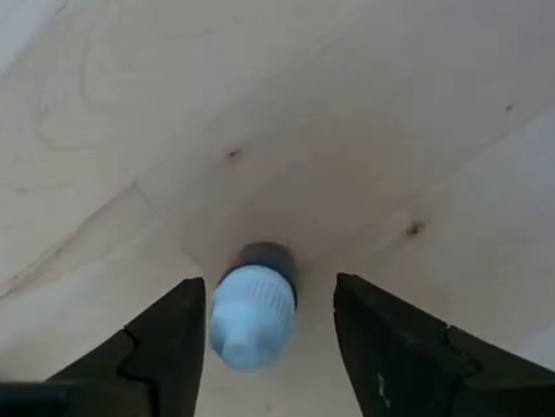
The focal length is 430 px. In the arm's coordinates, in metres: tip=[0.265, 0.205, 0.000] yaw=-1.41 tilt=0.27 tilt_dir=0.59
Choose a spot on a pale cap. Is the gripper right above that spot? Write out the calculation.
Pale cap: pixel (253, 316)
Spot straight below the gripper: (266, 286)
Gap right in the image ≈ -0.002 m
Gap up in the image ≈ 0.000 m
Image right, in the arm's axes = (cos(yaw), sin(yaw)) = (cos(-1.41), sin(-1.41)) = (0.160, -0.987)
Image up, in the arm's axes = (-sin(yaw), cos(yaw)) = (0.987, 0.160)
Move = gap right × image right + gap up × image up = -0.002 × (0.160, -0.987) + 0.000 × (0.987, 0.160) = (0.000, 0.002) m
Target = tip + move = (0.265, 0.205) + (0.000, 0.002) = (0.265, 0.207) m
Length of the move = √(0.000² + 0.002²) = 0.002 m
Lined up (within 0.02 m)? 0.002 < 0.02, so yes
